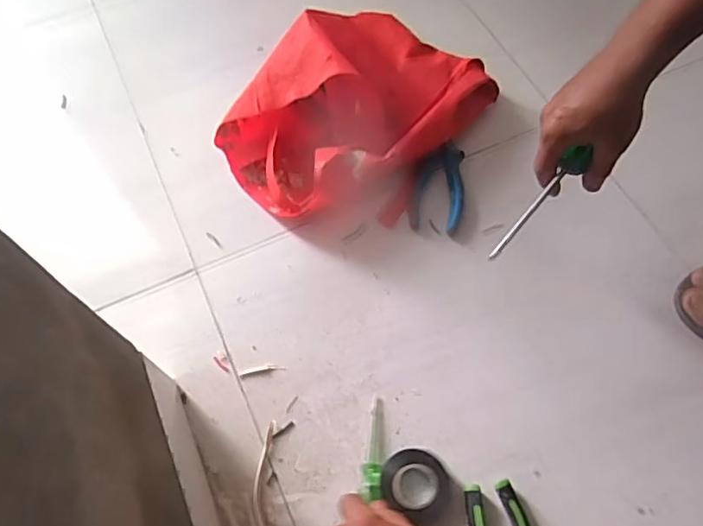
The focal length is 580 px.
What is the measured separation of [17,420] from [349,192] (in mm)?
461

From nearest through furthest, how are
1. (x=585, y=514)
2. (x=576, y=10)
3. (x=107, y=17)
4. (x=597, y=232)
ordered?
(x=585, y=514), (x=597, y=232), (x=107, y=17), (x=576, y=10)

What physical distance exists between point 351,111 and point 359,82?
1.43 inches

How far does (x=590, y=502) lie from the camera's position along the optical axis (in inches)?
21.42

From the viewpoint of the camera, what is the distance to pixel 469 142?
72.7cm

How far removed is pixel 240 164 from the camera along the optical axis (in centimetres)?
71.4

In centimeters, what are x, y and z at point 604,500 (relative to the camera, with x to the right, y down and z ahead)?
(24.0, 22.5, 54.5)

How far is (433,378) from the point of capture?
1.968 feet

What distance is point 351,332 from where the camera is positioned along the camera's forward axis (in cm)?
63.2

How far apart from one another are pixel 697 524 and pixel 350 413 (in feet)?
1.104

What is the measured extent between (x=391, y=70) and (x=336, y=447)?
0.449 m

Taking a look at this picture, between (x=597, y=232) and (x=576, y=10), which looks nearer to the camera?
(x=597, y=232)

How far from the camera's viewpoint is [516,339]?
62.3cm

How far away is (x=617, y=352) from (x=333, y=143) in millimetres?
401

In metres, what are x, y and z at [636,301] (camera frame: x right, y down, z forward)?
(0.322, 0.043, 0.650)

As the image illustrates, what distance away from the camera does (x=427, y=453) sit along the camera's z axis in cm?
55.1

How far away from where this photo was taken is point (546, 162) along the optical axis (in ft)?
1.761

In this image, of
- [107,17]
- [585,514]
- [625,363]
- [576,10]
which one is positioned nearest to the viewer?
[585,514]

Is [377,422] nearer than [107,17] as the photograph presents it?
Yes

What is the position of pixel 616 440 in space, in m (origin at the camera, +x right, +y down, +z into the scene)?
(0.263, 0.176, 0.573)

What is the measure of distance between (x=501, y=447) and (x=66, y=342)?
1.338 ft

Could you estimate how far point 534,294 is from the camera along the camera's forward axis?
0.651 metres
